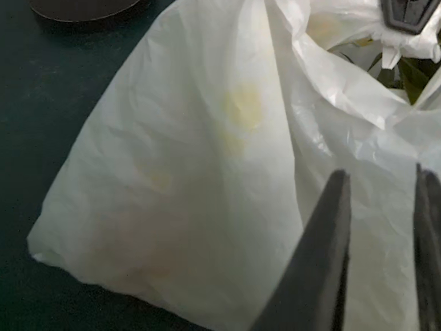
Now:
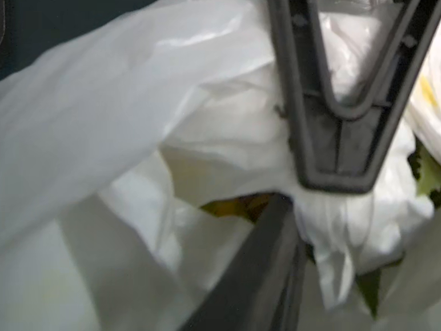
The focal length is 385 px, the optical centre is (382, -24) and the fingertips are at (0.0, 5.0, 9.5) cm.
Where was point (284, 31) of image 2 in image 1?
out of view
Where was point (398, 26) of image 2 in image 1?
out of view
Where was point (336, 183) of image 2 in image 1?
[403, 26]
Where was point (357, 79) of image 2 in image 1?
out of view
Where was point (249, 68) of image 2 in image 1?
out of view
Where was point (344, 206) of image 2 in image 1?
[406, 38]
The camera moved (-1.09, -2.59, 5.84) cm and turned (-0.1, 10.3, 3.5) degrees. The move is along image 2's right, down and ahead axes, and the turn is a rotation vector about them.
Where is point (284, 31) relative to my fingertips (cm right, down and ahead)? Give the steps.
Same point in image 1: out of view, so can't triangulate
Depth ≈ 9.1 cm
Right of the camera = (x − centre x) × depth ÷ focal length = (284 − 382) × 9.1 ÷ 385 = -2.3 cm
Down from the camera = (y − centre y) × depth ÷ focal length = (31 − (-24)) × 9.1 ÷ 385 = 1.3 cm
Offset = (right, down, depth) − fingertips = (-2.3, 1.3, 9.1) − (0.0, 5.0, 9.5) = (-2.3, -3.7, -0.4) cm
Between the fingers? no
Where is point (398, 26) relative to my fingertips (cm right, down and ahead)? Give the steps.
Same point in image 1: out of view, so can't triangulate
Depth ≈ 9.9 cm
Right of the camera = (x − centre x) × depth ÷ focal length = (398 − 382) × 9.9 ÷ 385 = 0.4 cm
Down from the camera = (y − centre y) × depth ÷ focal length = (26 − (-24)) × 9.9 ÷ 385 = 1.3 cm
Offset = (right, down, depth) − fingertips = (0.4, 1.3, 9.9) − (0.0, 5.0, 9.5) = (0.4, -3.7, 0.4) cm
Between the fingers? no
